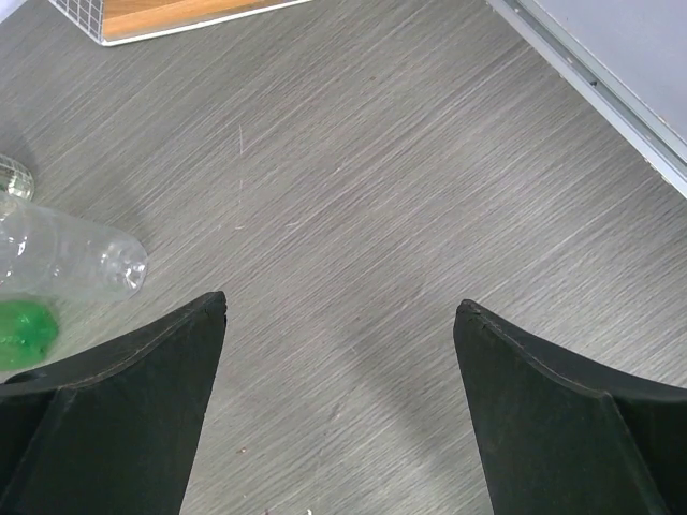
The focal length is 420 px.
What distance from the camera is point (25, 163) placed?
0.43 m

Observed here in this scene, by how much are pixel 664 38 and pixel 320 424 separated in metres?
0.36

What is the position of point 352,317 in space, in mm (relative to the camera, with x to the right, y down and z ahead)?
(6, 47, 330)

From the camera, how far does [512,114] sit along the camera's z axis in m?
0.33

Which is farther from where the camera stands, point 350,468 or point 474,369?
point 350,468

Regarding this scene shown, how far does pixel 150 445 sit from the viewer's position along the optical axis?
0.315 feet

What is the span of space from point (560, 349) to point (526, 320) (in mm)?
223

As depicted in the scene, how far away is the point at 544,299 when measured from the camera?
11.90 inches

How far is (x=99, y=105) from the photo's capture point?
419 mm

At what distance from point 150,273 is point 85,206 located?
10.3 cm

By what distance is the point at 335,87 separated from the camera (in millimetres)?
366

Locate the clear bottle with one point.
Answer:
(64, 259)

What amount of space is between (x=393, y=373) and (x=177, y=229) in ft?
0.74

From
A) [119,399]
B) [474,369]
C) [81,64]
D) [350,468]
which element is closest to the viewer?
[119,399]

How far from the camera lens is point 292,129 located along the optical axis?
0.37 metres

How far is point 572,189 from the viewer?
31.1 centimetres

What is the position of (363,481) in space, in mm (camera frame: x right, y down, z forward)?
(13, 165, 308)
